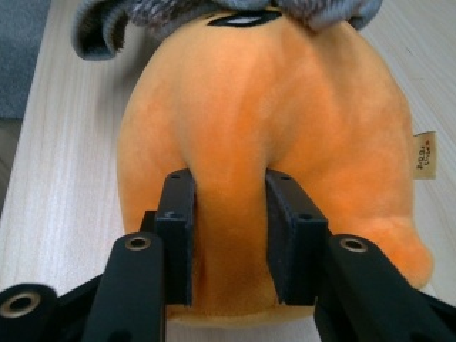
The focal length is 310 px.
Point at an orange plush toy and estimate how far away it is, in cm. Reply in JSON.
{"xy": [264, 94], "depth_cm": 8.6}
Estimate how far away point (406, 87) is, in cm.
27.7
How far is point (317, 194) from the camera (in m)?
0.097
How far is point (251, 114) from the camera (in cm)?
8.5
